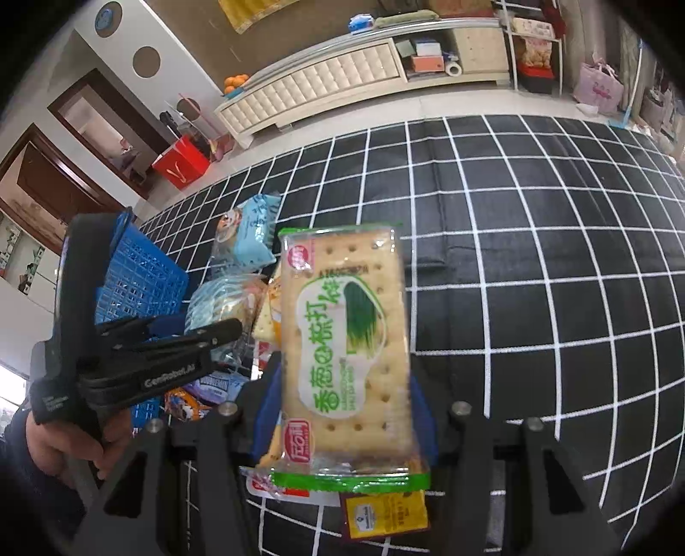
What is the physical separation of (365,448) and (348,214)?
209mm

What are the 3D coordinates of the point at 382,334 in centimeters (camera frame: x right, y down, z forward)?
(1.6, 1.8, 10.6)

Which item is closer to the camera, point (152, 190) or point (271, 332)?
point (271, 332)

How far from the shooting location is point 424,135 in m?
0.262

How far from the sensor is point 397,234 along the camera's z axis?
0.128 m

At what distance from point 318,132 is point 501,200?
52.30 inches

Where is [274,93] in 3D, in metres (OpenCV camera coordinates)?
(-0.404, -1.139, 1.167)

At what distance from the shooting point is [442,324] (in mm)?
169

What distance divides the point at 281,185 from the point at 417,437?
32.4cm

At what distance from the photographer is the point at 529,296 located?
150 millimetres

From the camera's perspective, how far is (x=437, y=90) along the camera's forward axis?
3.440 ft

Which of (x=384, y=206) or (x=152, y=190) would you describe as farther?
(x=152, y=190)

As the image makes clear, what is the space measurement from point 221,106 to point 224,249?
1637 mm

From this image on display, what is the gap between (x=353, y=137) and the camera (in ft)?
1.019

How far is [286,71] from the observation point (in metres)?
1.029

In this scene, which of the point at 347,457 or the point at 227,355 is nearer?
the point at 347,457

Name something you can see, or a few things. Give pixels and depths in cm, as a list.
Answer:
- yellow sachet (385,513): 11.1 cm
- cream cabinet (343,73): 104.2 cm
- green-and-white scallion cracker pack (347,347): 10.7 cm
- red bag (180,165): 157.0 cm

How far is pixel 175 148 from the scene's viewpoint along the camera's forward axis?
141.6cm
